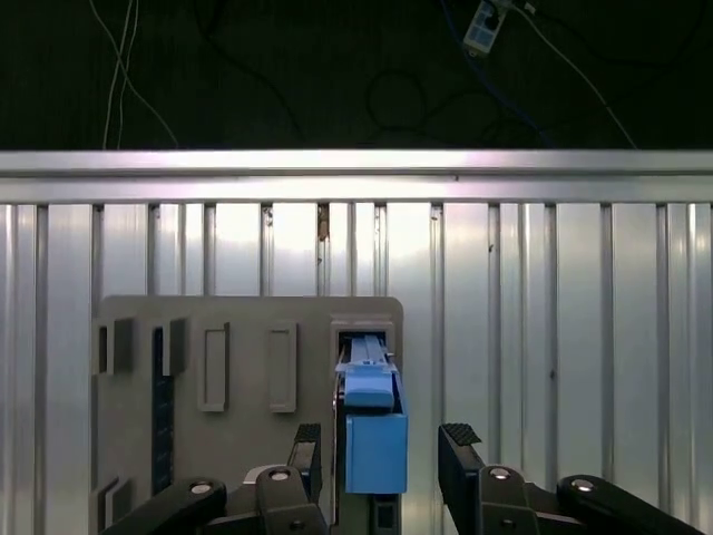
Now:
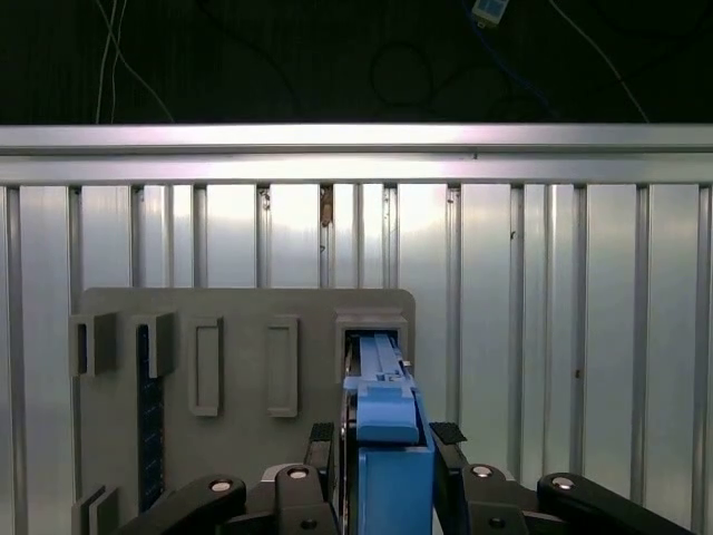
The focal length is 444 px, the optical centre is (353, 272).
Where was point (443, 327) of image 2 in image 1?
[429, 331]
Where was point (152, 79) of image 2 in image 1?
[158, 104]
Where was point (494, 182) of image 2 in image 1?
[473, 201]
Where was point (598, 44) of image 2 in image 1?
[584, 71]
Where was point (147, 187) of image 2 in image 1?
[163, 206]
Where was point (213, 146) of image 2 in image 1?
[222, 169]
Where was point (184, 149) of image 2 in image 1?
[196, 172]
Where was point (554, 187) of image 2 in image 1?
[527, 206]
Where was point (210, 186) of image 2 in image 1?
[218, 205]
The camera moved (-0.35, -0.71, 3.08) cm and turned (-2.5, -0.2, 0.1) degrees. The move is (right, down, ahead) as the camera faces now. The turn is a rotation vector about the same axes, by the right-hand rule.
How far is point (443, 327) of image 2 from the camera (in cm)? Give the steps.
Match in image 1: (429, 331)
Lens distortion: small
Without the rotation = (429, 331) rotated by (2.5, 0.2, -0.1) degrees = (430, 311)
Disparity in y = 311 - 327 = -16 px
Pixels from centre = 311 - 272 = 39 px
Depth = (focal length * move down - pixels from centre * move ahead) / disparity = (444 * (-0.71) - 39 * 3.08) / (-16) = (-315.24 - 120.12) / (-16) = -435.36 / (-16) = 27.2 cm
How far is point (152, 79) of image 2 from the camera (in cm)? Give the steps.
Match in image 1: (158, 104)
Lens distortion: small
Without the rotation = (158, 104) rotated by (2.5, 0.2, -0.1) degrees = (156, 82)
Disparity in x = 156 - 152 = 4 px, too small to triangulate
Depth ~ 110.3 cm
